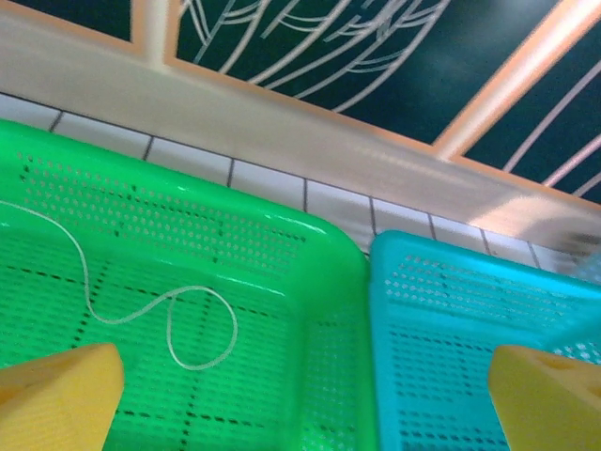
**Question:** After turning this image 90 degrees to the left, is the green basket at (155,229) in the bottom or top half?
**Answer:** Bottom

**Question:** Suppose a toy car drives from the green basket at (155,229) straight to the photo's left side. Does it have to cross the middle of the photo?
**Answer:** No

